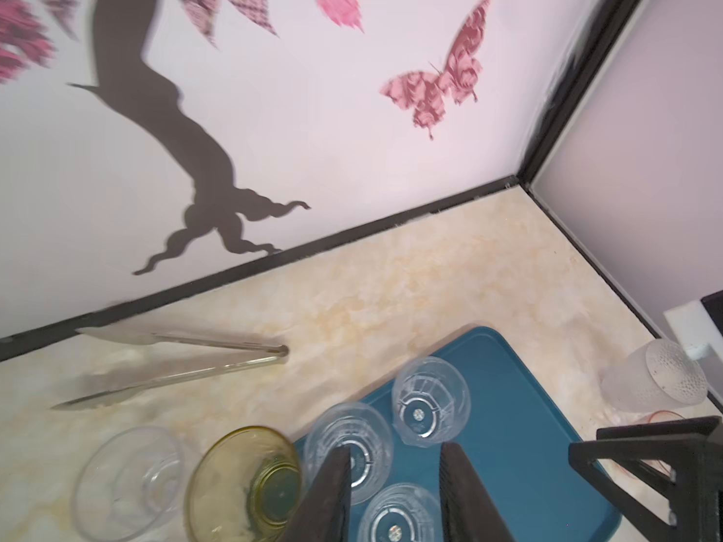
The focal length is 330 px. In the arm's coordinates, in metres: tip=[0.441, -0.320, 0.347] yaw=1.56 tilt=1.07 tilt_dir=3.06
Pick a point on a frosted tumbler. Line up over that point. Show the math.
Frosted tumbler: at (657, 380)
Going straight down, the gripper lands at: (354, 505)
Error right in the image ≈ 0.345 m
Error up in the image ≈ 0.110 m
Image right, in the arm's axes = (cos(yaw), sin(yaw)) = (cos(1.56), sin(1.56)) = (0.011, 1.000)
Image up, in the arm's axes = (-sin(yaw), cos(yaw)) = (-1.000, 0.011)
Move = error right × image right + error up × image up = 0.345 × (0.011, 1.000) + 0.110 × (-1.000, 0.011) = (-0.106, 0.346) m
New position = tip + move = (0.441, -0.320) + (-0.106, 0.346) = (0.335, 0.026) m
Distance to move = √((-0.106)² + 0.346²) = 0.362 m
Lined up already (within 0.02 m)? 0.362 ≥ 0.02, so no
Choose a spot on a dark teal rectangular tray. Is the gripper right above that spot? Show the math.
Dark teal rectangular tray: at (514, 439)
Going straight down, the gripper lands at: (354, 505)
Error right in the image ≈ 0.201 m
Error up in the image ≈ 0.065 m
Image right, in the arm's axes = (cos(yaw), sin(yaw)) = (cos(1.56), sin(1.56)) = (0.011, 1.000)
Image up, in the arm's axes = (-sin(yaw), cos(yaw)) = (-1.000, 0.011)
Move = error right × image right + error up × image up = 0.201 × (0.011, 1.000) + 0.065 × (-1.000, 0.011) = (-0.063, 0.202) m
New position = tip + move = (0.441, -0.320) + (-0.063, 0.202) = (0.378, -0.118) m
Distance to move = √((-0.063)² + 0.202²) = 0.212 m
Lined up (within 0.02 m)? 0.212 ≥ 0.02, so no
